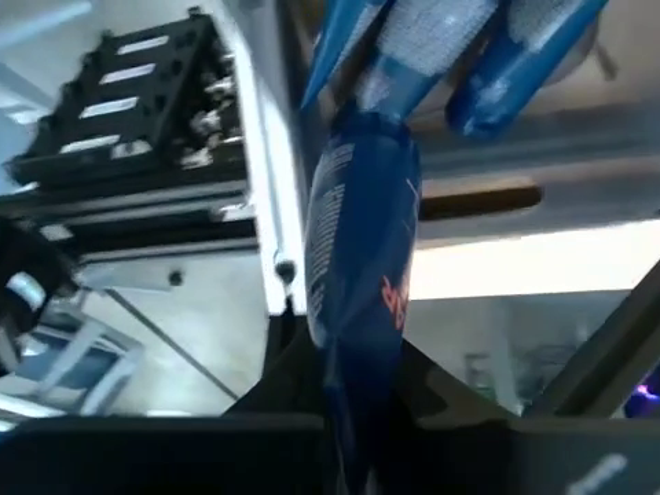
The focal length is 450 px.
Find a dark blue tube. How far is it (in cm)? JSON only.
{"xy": [543, 25], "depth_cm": 15.4}
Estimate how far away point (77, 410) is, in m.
1.56
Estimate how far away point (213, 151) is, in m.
0.30
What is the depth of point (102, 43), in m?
0.40
